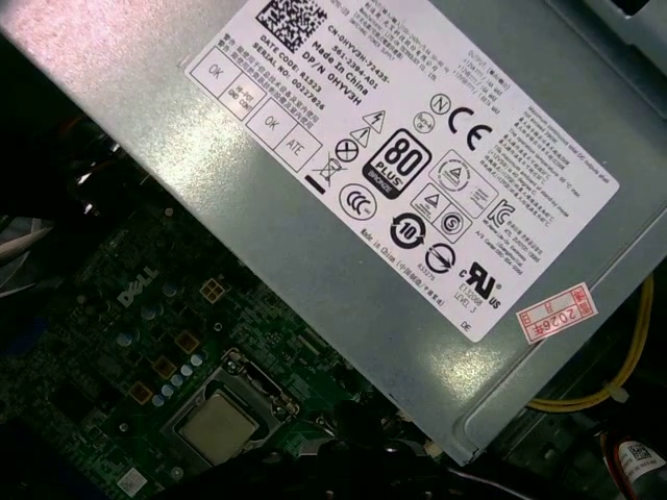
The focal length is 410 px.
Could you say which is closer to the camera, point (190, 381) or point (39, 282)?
point (39, 282)

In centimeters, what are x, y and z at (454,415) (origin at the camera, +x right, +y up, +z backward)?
(2.4, -3.2, -8.1)

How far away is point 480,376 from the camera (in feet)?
0.266

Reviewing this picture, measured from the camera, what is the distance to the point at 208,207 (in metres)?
0.080

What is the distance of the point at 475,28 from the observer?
0.261 ft

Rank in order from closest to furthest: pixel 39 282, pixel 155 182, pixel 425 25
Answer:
1. pixel 425 25
2. pixel 39 282
3. pixel 155 182

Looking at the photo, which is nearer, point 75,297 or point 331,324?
point 331,324

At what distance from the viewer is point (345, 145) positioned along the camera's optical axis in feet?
0.262

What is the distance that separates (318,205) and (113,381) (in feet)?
0.653

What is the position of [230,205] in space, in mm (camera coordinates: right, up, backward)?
(-20, 10, -80)

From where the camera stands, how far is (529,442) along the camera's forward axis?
0.232m

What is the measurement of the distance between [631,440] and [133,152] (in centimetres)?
21.5

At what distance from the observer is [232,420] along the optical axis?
21.8cm

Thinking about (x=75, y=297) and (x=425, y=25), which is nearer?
(x=425, y=25)

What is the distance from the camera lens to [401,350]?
0.081 m

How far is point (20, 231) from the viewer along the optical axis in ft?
0.517

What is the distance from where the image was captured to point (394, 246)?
80 millimetres

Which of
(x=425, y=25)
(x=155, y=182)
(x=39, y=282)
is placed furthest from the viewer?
(x=155, y=182)

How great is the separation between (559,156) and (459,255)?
0.028m

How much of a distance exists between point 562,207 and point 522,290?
0.71 inches

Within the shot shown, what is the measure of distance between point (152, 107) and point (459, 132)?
0.195 ft

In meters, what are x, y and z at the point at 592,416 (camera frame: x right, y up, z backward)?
(0.132, -0.081, -0.207)

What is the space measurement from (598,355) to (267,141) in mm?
237
